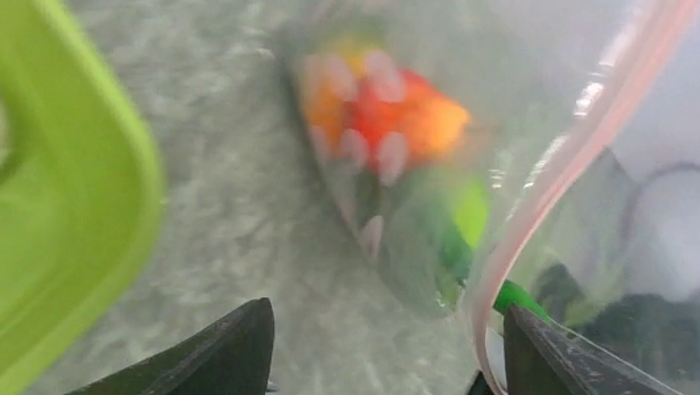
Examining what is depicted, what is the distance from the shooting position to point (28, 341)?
0.747 feet

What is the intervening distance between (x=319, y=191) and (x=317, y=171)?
1.4 centimetres

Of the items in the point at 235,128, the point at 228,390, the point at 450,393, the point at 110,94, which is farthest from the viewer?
the point at 450,393

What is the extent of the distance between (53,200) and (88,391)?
23.5cm

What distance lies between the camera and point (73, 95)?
265 millimetres

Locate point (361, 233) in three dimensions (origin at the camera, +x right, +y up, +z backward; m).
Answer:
(0.008, -0.023, -0.356)

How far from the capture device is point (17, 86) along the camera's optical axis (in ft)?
0.913

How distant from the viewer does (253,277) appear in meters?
0.352

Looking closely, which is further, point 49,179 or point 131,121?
point 49,179

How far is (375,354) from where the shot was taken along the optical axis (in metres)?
0.385

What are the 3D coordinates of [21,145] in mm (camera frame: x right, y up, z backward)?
(-155, 24, -290)

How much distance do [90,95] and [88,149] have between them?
0.028 metres

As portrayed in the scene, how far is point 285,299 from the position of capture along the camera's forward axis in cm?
35.9

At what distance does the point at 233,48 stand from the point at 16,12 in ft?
0.486

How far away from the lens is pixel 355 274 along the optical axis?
0.394 metres

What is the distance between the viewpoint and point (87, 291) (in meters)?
0.234

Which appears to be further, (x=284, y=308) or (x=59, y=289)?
(x=284, y=308)

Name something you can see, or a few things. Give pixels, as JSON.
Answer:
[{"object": "zipper", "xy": [593, 153]}]
